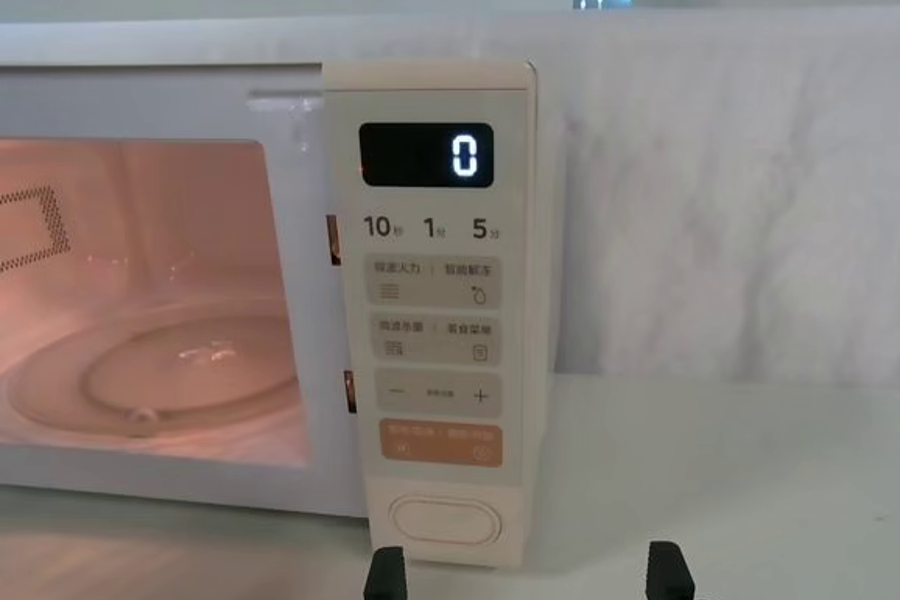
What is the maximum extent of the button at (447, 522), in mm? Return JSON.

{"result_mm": 56}

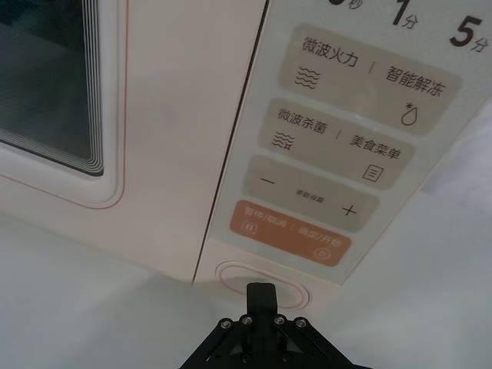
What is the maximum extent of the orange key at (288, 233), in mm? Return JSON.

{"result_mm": 59}

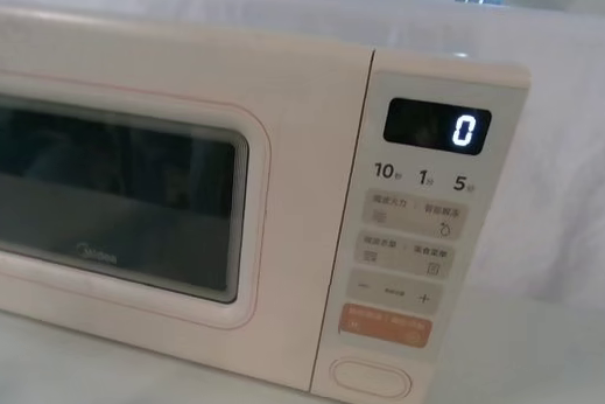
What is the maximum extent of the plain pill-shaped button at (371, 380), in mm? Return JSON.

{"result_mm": 57}

